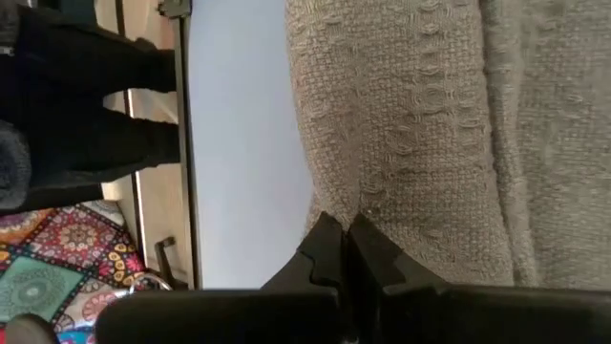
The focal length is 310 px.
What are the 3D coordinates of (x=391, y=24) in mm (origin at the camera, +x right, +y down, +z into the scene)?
(28, -48, 100)

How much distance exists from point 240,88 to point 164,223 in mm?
1514

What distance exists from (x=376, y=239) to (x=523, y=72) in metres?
0.082

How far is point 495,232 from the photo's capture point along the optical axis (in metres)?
0.105

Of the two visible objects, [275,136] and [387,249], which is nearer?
[387,249]

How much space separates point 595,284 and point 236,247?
0.577 ft

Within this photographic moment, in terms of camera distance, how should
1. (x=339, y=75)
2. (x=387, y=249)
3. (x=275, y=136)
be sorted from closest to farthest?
(x=387, y=249) → (x=339, y=75) → (x=275, y=136)

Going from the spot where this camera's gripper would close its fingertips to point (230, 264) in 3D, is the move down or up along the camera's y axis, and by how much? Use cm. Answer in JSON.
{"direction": "down", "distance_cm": 4.2}

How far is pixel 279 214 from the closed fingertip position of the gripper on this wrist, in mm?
78

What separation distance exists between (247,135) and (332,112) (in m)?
0.096

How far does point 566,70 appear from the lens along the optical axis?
0.104 m

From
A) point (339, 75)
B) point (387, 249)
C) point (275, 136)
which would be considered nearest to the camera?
point (387, 249)

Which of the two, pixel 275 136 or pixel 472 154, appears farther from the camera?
pixel 275 136

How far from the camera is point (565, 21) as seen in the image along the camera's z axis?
10.3cm

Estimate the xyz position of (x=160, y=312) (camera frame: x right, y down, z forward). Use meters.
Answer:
(-0.016, 0.016, 0.034)

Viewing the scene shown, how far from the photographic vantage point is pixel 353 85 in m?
0.103

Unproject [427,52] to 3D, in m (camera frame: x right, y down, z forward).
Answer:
(0.039, -0.039, 0.099)

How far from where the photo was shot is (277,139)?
0.178 meters

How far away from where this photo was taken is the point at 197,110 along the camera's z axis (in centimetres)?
21.0

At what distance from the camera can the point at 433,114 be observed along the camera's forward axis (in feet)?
0.333

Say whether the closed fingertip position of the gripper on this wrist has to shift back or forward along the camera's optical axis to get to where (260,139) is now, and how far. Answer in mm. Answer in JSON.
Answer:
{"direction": "forward", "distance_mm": 75}

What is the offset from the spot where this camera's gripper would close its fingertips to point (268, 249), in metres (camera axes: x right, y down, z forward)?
(-0.034, 0.028, 0.079)

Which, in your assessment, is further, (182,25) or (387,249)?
(182,25)

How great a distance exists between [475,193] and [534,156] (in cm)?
3.0

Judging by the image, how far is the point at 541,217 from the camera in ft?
0.366

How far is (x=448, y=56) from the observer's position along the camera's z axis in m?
0.099
